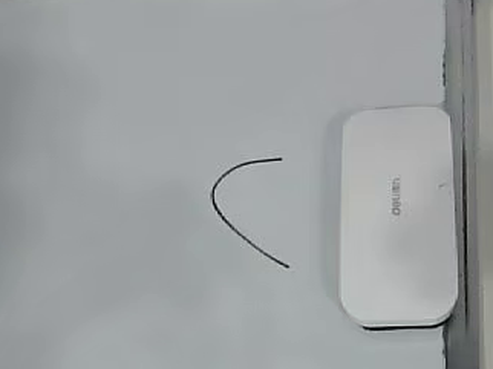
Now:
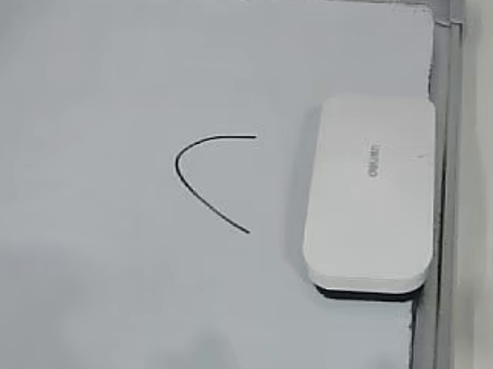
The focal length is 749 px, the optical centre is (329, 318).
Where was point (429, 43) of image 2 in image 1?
[440, 25]
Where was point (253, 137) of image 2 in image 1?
[279, 159]
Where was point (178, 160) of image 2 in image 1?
[213, 193]
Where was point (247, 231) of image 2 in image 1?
[286, 266]
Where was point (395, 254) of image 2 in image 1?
[424, 294]
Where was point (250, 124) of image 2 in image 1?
[273, 146]
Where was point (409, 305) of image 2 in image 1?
[441, 330]
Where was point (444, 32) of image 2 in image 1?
[456, 6]
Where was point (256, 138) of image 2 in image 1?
[282, 160]
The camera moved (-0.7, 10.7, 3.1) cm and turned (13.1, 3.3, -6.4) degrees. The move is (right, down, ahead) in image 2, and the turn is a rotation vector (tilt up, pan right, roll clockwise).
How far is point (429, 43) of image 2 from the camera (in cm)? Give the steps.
Same point in image 1: (440, 25)
Lens distortion: small
With the camera's turn undone = (440, 25) rotated by (-13.1, -3.3, 6.4) degrees = (412, 221)
Shift in y = 221 − 43 = 178 px
Pixels from centre = 221 − 318 = -97 px
Depth = (focal length × move down − pixels from centre × move ahead) / shift = (749 × 10.7 − (-97) × 3.1) / 178 = (8014.3 − (-300.7)) / 178 = 8315 / 178 = 46.7 cm
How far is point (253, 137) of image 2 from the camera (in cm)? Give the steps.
Same point in image 1: (279, 159)
Lens distortion: small
With the camera's turn undone = (279, 159) rotated by (-13.1, -3.3, 6.4) degrees = (245, 325)
Shift in y = 325 − 137 = 188 px
Pixels from centre = 325 − 318 = 7 px
Depth = (focal length × move down − pixels from centre × move ahead) / shift = (749 × 10.7 − 7 × 3.1) / 188 = (8014.3 − 21.7) / 188 = 7992.6 / 188 = 42.5 cm
